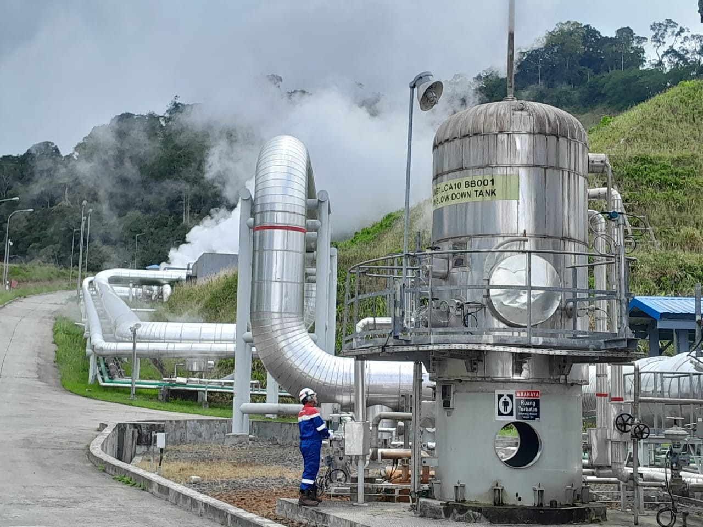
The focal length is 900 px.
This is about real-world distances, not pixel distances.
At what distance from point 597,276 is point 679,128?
5746 centimetres

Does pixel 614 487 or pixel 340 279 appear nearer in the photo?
pixel 614 487

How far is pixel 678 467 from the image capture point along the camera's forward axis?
10.6 metres

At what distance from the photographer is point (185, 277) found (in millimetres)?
64500

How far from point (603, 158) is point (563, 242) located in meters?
1.93

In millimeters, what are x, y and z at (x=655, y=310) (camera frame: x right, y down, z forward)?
(7839, 1211, 23156)

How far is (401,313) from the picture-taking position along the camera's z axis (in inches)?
427

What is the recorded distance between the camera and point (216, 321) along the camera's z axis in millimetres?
48438

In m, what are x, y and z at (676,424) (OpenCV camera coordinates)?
(5.95, 2.94, 16.44)

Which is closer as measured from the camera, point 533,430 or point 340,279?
point 533,430

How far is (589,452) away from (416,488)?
2492 mm

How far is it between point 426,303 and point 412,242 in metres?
33.5

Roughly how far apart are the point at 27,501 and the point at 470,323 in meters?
6.40

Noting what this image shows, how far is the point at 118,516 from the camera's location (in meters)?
11.2

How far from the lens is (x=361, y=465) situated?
1202 cm

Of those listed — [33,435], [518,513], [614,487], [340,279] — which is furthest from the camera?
[340,279]

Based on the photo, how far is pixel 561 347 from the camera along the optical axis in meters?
10.5

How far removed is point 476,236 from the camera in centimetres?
1163

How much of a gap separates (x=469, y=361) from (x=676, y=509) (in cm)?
296

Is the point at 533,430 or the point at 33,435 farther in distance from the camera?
the point at 33,435

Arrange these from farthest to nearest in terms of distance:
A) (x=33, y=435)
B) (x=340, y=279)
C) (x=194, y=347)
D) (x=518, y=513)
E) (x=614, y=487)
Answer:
(x=340, y=279), (x=194, y=347), (x=33, y=435), (x=614, y=487), (x=518, y=513)

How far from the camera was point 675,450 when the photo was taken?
10688 mm

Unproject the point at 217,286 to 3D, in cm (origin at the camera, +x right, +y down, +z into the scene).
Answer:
(-786, 137, 5275)
